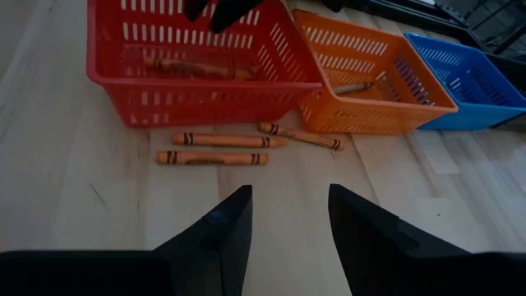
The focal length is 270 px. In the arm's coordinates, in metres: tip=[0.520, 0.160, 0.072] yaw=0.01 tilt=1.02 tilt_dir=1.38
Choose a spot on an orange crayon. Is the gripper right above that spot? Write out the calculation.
Orange crayon: at (168, 157)
Where the gripper would land: (242, 247)
Gap right in the picture ≈ -0.057 m
Gap up in the picture ≈ 0.054 m
Picture right, in the arm's axes = (cos(yaw), sin(yaw)) = (cos(0.01), sin(0.01)) = (1.000, 0.010)
Picture up, in the arm's axes = (-sin(yaw), cos(yaw)) = (-0.010, 1.000)
Move = gap right × picture right + gap up × picture up = -0.057 × (1.000, 0.010) + 0.054 × (-0.010, 1.000) = (-0.058, 0.053) m
Target = tip + move = (0.520, 0.160) + (-0.058, 0.053) = (0.462, 0.213) m
Length of the move = √((-0.058)² + 0.053²) = 0.079 m
Lined up (within 0.02 m)? 0.079 ≥ 0.02, so no
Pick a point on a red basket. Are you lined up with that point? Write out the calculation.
Red basket: at (140, 29)
Where the gripper would land: (242, 247)
Gap right in the picture ≈ -0.105 m
Gap up in the picture ≈ 0.163 m
Picture right, in the arm's axes = (cos(yaw), sin(yaw)) = (cos(0.01), sin(0.01)) = (1.000, 0.010)
Picture up, in the arm's axes = (-sin(yaw), cos(yaw)) = (-0.010, 1.000)
Move = gap right × picture right + gap up × picture up = -0.105 × (1.000, 0.010) + 0.163 × (-0.010, 1.000) = (-0.107, 0.162) m
Target = tip + move = (0.520, 0.160) + (-0.107, 0.162) = (0.413, 0.322) m
Length of the move = √((-0.107)² + 0.162²) = 0.194 m
Lined up (within 0.02 m)? 0.194 ≥ 0.02, so no
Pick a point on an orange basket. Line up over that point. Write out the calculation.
Orange basket: at (364, 54)
Where the gripper would land: (242, 247)
Gap right in the picture ≈ 0.123 m
Gap up in the picture ≈ 0.219 m
Picture right, in the arm's axes = (cos(yaw), sin(yaw)) = (cos(0.01), sin(0.01)) = (1.000, 0.010)
Picture up, in the arm's axes = (-sin(yaw), cos(yaw)) = (-0.010, 1.000)
Move = gap right × picture right + gap up × picture up = 0.123 × (1.000, 0.010) + 0.219 × (-0.010, 1.000) = (0.121, 0.220) m
Target = tip + move = (0.520, 0.160) + (0.121, 0.220) = (0.641, 0.380) m
Length of the move = √(0.121² + 0.220²) = 0.251 m
Lined up already (within 0.02 m)? 0.251 ≥ 0.02, so no
